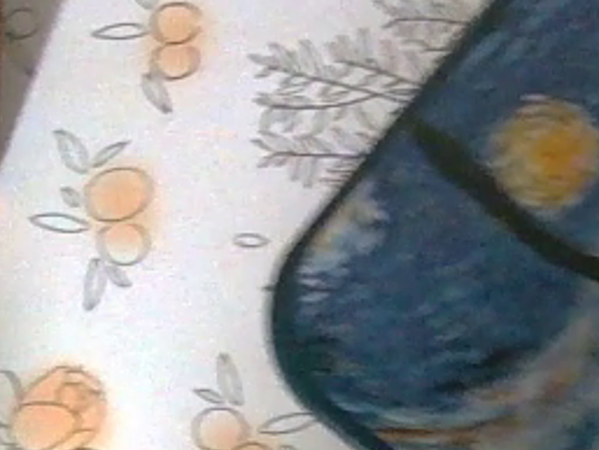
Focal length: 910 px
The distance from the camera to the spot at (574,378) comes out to 9.9 cm.
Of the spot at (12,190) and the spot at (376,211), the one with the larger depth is the spot at (12,190).
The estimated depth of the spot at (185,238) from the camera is 18.9 cm.
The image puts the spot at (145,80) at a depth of 19.6 cm.
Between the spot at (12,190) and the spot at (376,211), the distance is 11.2 cm.
